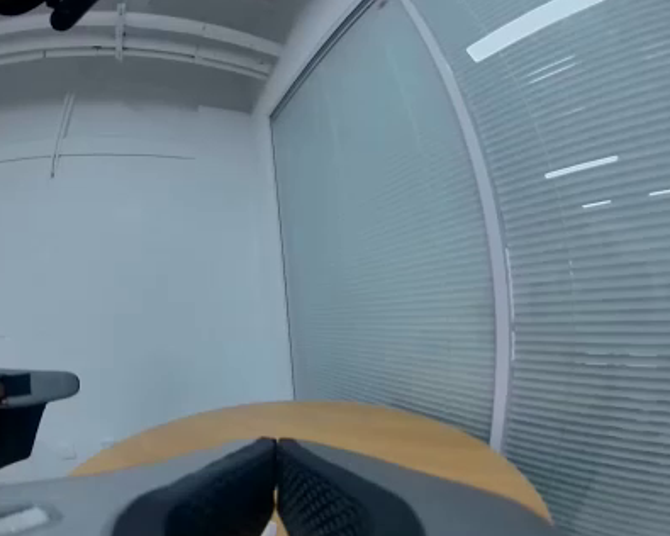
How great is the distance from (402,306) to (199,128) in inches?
72.56

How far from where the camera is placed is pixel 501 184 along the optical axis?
0.649 meters

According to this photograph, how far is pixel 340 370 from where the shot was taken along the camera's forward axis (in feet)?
3.585

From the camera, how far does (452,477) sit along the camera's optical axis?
0.391 m

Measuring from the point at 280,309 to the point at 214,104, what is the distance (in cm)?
171.2

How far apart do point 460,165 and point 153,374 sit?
169.4cm

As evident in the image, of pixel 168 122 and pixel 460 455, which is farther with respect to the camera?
pixel 168 122

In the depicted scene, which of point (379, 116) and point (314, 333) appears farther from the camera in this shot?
point (314, 333)

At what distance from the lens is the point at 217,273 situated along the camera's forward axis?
1.498 m

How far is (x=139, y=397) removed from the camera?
3.447 ft

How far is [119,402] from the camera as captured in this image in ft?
3.200

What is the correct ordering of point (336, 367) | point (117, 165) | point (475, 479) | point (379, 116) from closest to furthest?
point (475, 479)
point (379, 116)
point (336, 367)
point (117, 165)

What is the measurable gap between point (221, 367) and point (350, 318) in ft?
2.957

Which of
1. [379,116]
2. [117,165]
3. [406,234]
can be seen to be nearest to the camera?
[406,234]

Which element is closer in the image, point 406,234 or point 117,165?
point 406,234

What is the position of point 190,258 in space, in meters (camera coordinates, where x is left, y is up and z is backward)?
(0.872, 0.080, -1.416)

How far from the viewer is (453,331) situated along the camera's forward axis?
2.396 ft

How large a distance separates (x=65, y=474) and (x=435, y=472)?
1881mm

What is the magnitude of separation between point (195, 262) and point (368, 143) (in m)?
1.159

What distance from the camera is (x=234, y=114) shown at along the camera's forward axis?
1.854 meters

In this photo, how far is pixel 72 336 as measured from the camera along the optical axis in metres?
0.902

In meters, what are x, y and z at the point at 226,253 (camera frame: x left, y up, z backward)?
(0.692, 0.108, -1.562)

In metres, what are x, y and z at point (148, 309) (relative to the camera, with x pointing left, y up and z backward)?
(1.055, -0.210, -1.200)
